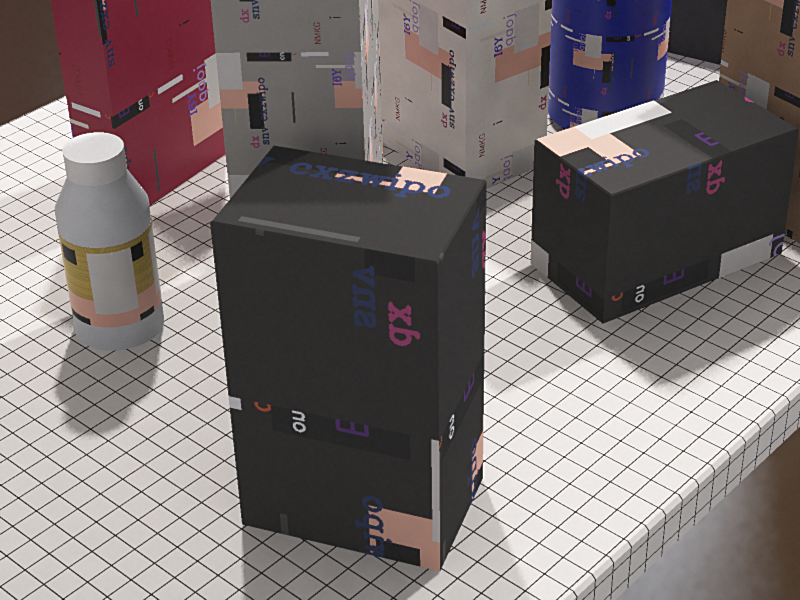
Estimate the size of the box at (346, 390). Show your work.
Real span: about 17.4 cm
Edge pixels: (344, 548), (349, 158)
Span in pixels = sqrt((349 - 344)^2 + (548 - 158)^2) = 390 px
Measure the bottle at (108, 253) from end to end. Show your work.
Real span: about 11.5 cm
Edge pixels: (90, 133), (124, 349)
Span in pixels = sqrt((124 - 90)^2 + (349 - 133)^2) = 219 px
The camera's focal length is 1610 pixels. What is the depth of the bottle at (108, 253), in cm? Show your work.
Distance from the camera = focal length * real span / span in pixels = 1610 * 11.5 / 219 = 84.5 cm
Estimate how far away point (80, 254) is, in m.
0.804
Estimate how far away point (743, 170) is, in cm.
84.3
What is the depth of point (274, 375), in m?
0.668
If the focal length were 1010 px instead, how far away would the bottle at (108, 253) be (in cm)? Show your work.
Distance from the camera = focal length * real span / span in pixels = 1010 * 11.5 / 219 = 53.0 cm
